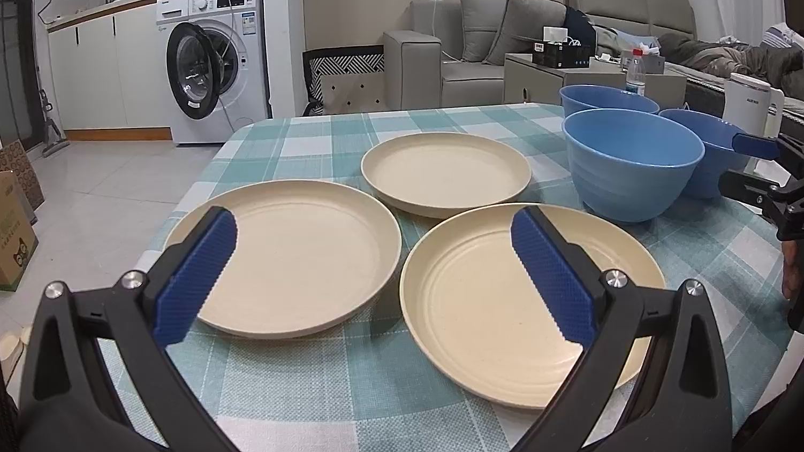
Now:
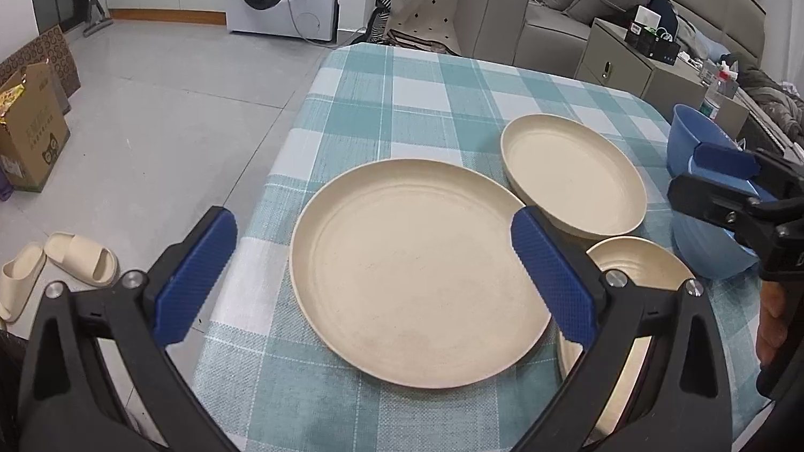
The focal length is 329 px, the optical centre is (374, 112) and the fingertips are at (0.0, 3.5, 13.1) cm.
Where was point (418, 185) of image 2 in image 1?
[283, 204]
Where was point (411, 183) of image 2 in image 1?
[277, 202]
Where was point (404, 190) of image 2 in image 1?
[271, 208]
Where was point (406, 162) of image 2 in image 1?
[271, 186]
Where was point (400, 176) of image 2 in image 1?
[267, 198]
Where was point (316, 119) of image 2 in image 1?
[213, 174]
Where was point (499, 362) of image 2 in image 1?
[339, 311]
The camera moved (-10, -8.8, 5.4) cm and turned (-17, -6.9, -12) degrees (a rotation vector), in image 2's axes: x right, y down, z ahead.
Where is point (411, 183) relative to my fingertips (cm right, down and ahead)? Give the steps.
Same point in image 1: (277, 202)
Lens distortion: small
With the camera's turn undone = (277, 202) rotated by (17, 6.9, 12) degrees = (315, 85)
Parallax in y = 85 − 183 = -98 px
Pixels from centre = 85 − 112 = -27 px
Depth = (focal length × move down − pixels from centre × move ahead) / parallax = (329 × (-8.8) − (-27) × 5.4) / (-98) = (-2895.2 − (-145.8)) / (-98) = -2749.4 / (-98) = 28.1 cm
Right of the camera = (x − centre x) × depth / focal length = (411 − 374) × 28.1 / 329 = 3.2 cm
Down from the camera = (y − centre y) × depth / focal length = (183 − 112) × 28.1 / 329 = 6.1 cm
From the fingertips = (right, down, depth) − fingertips = (3.2, 6.1, 28.1) − (0.0, 3.5, 13.1) = (3.2, 2.6, 15.0) cm
If I closed now, would that point be between the fingertips? no
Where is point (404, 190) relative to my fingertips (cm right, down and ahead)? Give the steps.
Same point in image 1: (271, 208)
Lens distortion: small
With the camera's turn undone = (271, 208) rotated by (17, 6.9, 12) degrees = (309, 89)
Parallax in y = 89 − 190 = -101 px
Pixels from centre = 89 − 112 = -23 px
Depth = (focal length × move down − pixels from centre × move ahead) / parallax = (329 × (-8.8) − (-23) × 5.4) / (-101) = (-2895.2 − (-124.2)) / (-101) = -2771 / (-101) = 27.4 cm
Right of the camera = (x − centre x) × depth / focal length = (404 − 374) × 27.4 / 329 = 2.5 cm
Down from the camera = (y − centre y) × depth / focal length = (190 − 112) × 27.4 / 329 = 6.5 cm
From the fingertips = (right, down, depth) − fingertips = (2.5, 6.5, 27.4) − (0.0, 3.5, 13.1) = (2.5, 3.0, 14.3) cm
If I closed now, would that point be between the fingertips? no
